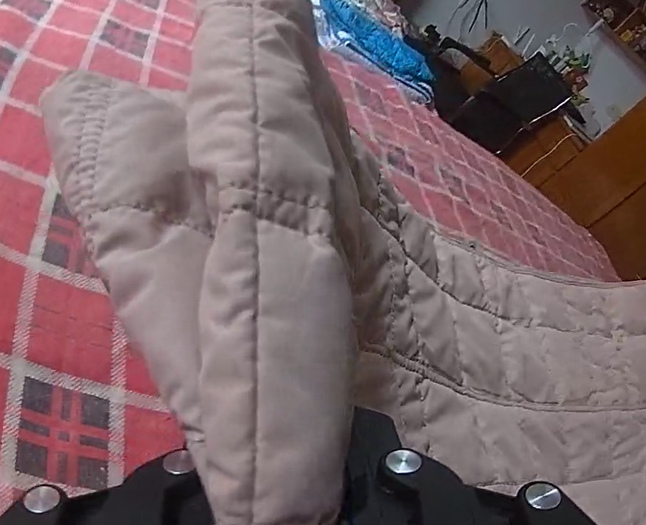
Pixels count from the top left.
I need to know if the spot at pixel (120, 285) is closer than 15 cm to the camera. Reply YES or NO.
YES
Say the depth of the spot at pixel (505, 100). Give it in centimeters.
The spot at pixel (505, 100) sits about 213.2 cm away.
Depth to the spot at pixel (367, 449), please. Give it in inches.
I'd say 3.8 in.
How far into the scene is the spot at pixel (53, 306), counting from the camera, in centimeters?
It's about 18.4 cm away.
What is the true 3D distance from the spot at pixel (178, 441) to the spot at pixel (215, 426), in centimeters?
Around 13.5 cm.
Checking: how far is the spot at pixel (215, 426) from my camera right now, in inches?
It's roughly 3.0 in from the lens.
